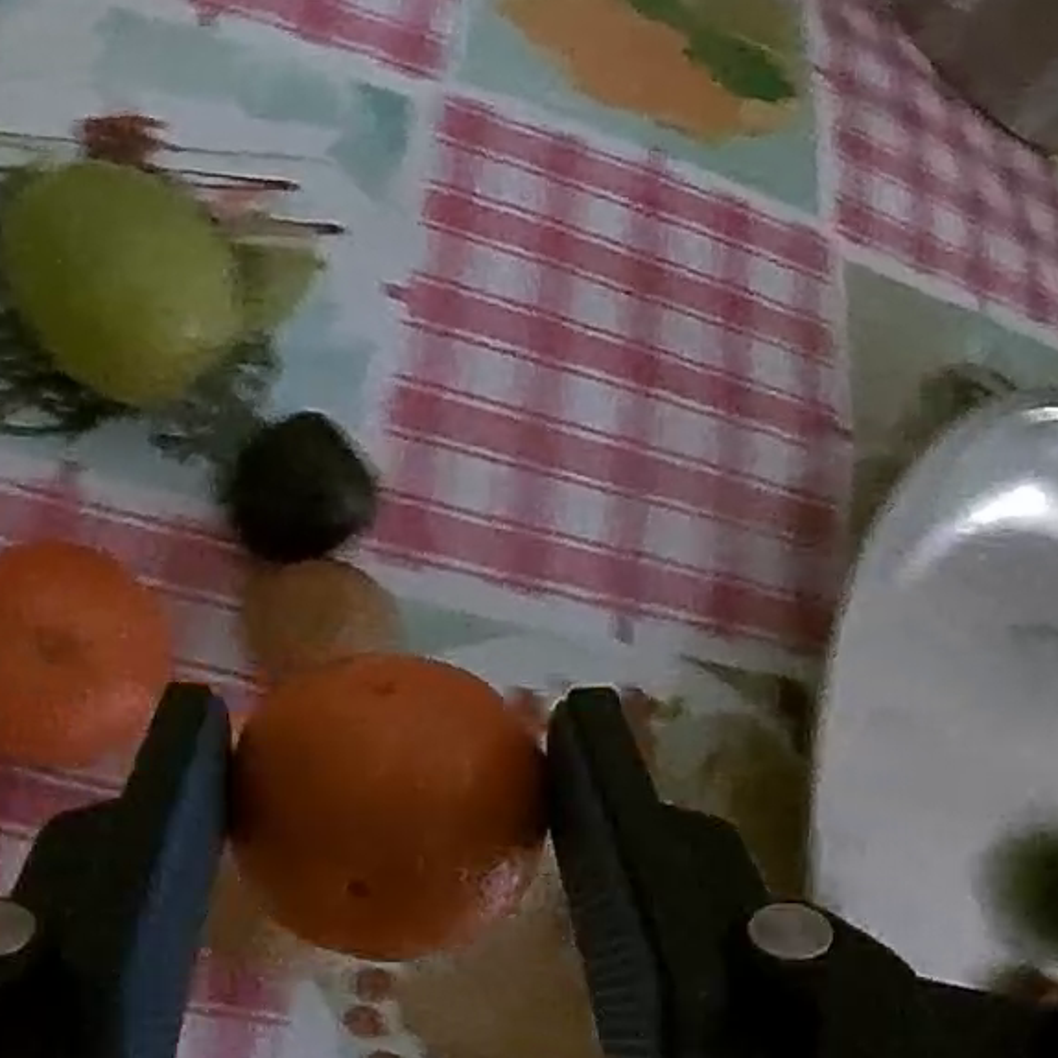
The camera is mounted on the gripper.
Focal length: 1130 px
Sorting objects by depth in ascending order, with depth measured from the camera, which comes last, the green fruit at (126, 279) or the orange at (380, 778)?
the green fruit
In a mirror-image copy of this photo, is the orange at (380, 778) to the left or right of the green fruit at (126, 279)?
left
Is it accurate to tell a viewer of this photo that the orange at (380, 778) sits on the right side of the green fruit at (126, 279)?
yes
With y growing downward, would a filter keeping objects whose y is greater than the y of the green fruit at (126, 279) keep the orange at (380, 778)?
yes
